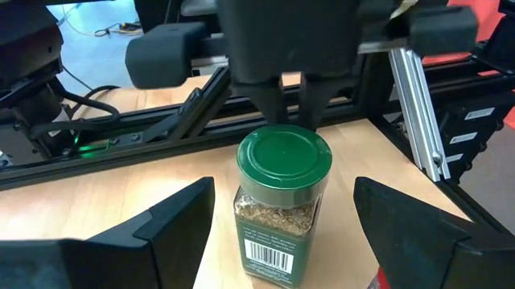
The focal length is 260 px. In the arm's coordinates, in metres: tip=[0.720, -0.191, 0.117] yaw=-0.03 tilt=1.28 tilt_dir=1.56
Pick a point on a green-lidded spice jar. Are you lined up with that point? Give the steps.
Green-lidded spice jar: at (283, 200)
Spot straight below the gripper: (283, 200)
Gap right in the picture ≈ 0.000 m
Gap up in the picture ≈ -0.001 m
Picture right, in the arm's axes = (cos(yaw), sin(yaw)) = (cos(-0.03), sin(-0.03)) = (1.000, -0.030)
Picture up, in the arm's axes = (-sin(yaw), cos(yaw)) = (0.030, 1.000)
Move = gap right * picture right + gap up * picture up = 0.000 * (1.000, -0.030) + (-0.001) * (0.030, 1.000) = (0.000, -0.001) m
Goal = tip + move = (0.720, -0.191) + (0.000, -0.001) = (0.720, -0.192) m
Distance to move = sqrt(0.000^2 + (-0.001)^2) = 0.001 m
Lined up (within 0.02 m)? 0.001 < 0.02, so yes
